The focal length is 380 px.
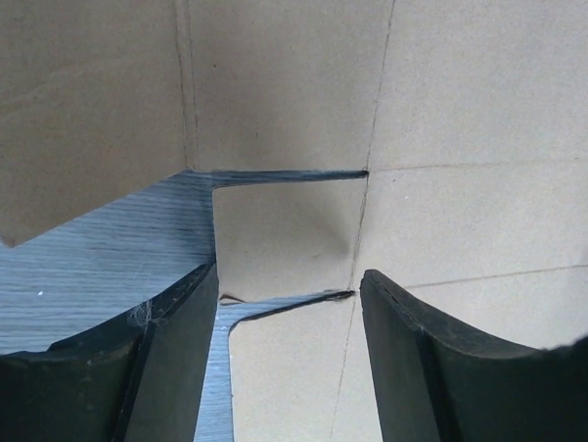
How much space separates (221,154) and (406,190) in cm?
7.5

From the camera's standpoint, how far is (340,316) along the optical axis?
0.582ft

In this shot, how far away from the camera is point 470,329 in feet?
0.280

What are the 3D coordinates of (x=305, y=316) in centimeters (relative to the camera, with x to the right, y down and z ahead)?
(0.5, 4.3, 17.3)

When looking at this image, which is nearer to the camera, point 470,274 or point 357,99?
point 357,99

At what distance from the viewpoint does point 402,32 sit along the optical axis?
12.3 cm

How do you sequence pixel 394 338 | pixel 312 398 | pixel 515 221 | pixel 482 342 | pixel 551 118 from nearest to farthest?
pixel 482 342
pixel 394 338
pixel 551 118
pixel 515 221
pixel 312 398

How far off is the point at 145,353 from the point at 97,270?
0.260 ft

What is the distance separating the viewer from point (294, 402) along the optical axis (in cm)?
20.1

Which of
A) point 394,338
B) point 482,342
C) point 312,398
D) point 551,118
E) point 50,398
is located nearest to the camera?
point 50,398

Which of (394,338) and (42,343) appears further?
(42,343)

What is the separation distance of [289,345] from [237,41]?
13.0 cm

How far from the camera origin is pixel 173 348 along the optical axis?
9.4cm

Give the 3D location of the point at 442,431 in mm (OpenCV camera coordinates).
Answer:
(27, 39, 69)

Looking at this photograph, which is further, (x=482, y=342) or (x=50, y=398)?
(x=482, y=342)

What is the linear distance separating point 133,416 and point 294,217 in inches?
3.60

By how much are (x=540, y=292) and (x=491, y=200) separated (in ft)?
0.247

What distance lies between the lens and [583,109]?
0.504 ft

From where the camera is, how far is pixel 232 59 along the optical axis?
0.116m

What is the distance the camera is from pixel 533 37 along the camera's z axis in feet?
0.441

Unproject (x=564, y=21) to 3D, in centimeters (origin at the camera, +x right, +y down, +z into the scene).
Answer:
(9.4, -7.0, 13.4)

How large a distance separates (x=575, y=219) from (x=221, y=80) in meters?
0.174

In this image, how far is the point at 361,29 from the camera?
0.120m
